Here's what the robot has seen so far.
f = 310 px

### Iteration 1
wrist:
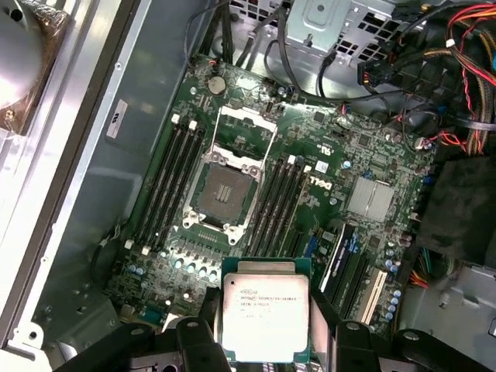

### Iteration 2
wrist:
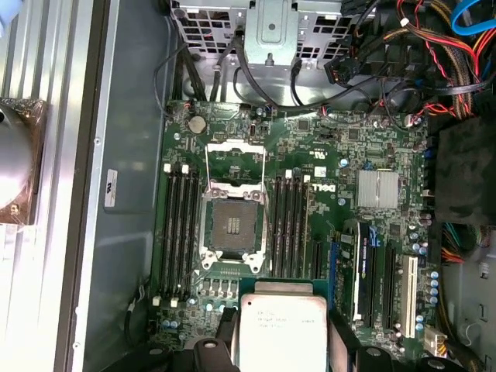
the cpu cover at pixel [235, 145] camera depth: 0.31 m.
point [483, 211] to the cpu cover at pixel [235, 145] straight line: 0.23 m.
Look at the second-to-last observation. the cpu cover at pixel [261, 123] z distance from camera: 0.31 m.
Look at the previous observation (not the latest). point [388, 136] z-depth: 0.35 m.
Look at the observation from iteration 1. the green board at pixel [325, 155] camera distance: 0.35 m.
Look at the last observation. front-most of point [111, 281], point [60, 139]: Point [111, 281].
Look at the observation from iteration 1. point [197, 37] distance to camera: 0.35 m.
